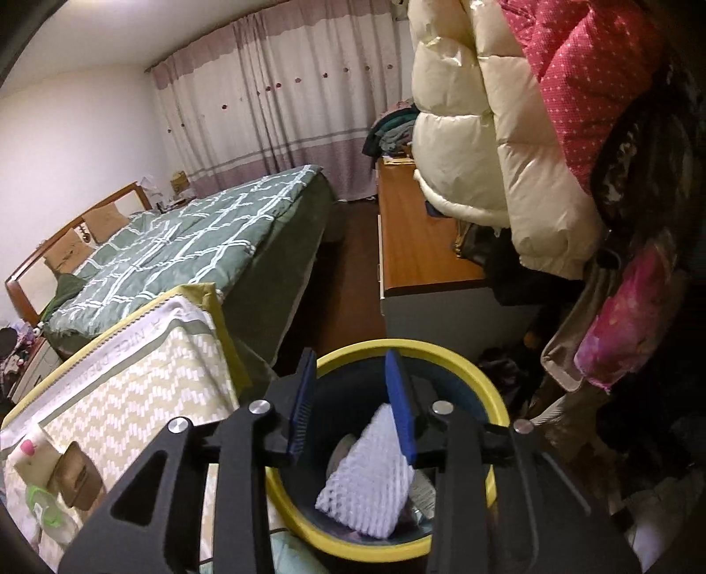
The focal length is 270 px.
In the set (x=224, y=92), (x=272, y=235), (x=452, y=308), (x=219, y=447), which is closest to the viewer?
(x=219, y=447)

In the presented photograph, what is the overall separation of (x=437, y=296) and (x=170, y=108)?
3733 millimetres

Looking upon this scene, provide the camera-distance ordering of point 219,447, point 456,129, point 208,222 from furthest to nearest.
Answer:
point 208,222, point 456,129, point 219,447

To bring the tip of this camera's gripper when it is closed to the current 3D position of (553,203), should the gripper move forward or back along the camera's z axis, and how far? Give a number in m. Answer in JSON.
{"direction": "forward", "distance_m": 0.048}

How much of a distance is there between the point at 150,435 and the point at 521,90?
0.47 meters

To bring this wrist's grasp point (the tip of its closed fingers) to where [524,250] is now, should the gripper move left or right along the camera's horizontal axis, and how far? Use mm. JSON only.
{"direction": "right", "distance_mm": 172}

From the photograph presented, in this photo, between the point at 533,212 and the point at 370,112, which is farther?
the point at 370,112

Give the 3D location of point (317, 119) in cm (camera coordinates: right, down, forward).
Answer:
(-33.4, -177.1, 241.1)

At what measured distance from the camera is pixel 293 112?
7.794 feet

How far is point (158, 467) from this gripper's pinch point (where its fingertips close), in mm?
98

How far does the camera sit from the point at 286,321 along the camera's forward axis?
1.08 m

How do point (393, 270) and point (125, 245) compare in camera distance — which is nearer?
point (393, 270)

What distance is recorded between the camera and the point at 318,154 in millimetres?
2603

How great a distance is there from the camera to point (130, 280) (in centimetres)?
96.9

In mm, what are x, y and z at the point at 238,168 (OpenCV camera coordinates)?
(-1291, -1414, 2740)

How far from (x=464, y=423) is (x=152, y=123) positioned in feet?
13.02

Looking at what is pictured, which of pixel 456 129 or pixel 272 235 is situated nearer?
pixel 456 129

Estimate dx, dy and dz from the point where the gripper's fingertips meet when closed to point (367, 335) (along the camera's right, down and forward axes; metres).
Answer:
(0.089, 0.192, 1.203)

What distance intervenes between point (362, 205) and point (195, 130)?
7.422 feet

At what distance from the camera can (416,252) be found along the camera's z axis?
0.70 m

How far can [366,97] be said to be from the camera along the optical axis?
2244 mm

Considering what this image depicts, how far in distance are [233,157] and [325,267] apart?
6.409ft

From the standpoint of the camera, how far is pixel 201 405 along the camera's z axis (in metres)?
0.21

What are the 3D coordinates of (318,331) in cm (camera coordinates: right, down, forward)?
(-16.5, 22.1, 142.0)

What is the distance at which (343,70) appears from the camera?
207.5cm

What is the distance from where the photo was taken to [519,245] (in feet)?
0.74

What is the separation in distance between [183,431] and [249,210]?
1425 mm
